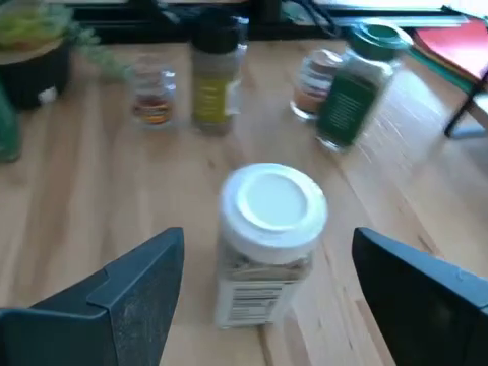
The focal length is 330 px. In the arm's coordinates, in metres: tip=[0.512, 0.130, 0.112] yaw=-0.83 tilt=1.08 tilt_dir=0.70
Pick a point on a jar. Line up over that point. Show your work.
Jar: at (268, 239)
Where the gripper would land: (243, 346)
Offset right in the image: about 0.002 m
Offset up in the image: about 0.010 m
Image right, in the arm's axes = (cos(yaw), sin(yaw)) = (cos(-0.83), sin(-0.83)) = (0.675, -0.738)
Image up, in the arm's axes = (-sin(yaw), cos(yaw)) = (0.738, 0.675)
Move = offset right * image right + offset up * image up = 0.002 * (0.675, -0.738) + 0.010 * (0.738, 0.675) = (0.009, 0.005) m
Goal = tip + move = (0.512, 0.130) + (0.009, 0.005) = (0.521, 0.135) m
Length of the move = sqrt(0.009^2 + 0.005^2) = 0.010 m
Lined up before the move (within 0.02 m)? 0.010 < 0.02, so yes
